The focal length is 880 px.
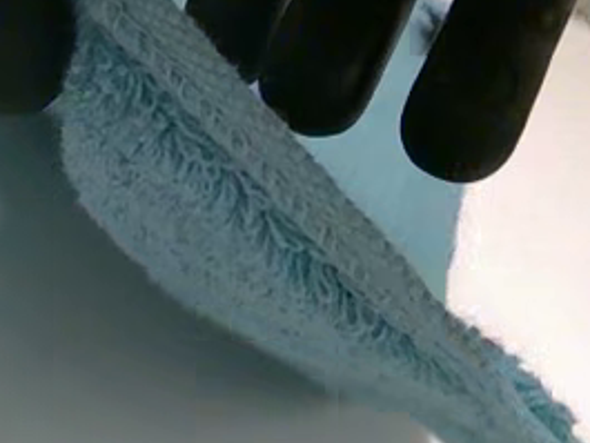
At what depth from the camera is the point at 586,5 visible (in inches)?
24.88

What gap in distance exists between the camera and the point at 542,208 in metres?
0.418

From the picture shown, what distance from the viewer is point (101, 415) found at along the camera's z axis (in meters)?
0.239

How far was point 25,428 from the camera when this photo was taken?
0.226 m

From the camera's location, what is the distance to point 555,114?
0.494 metres

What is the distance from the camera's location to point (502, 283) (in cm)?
36.7

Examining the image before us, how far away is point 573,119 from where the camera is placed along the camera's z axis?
19.66 inches
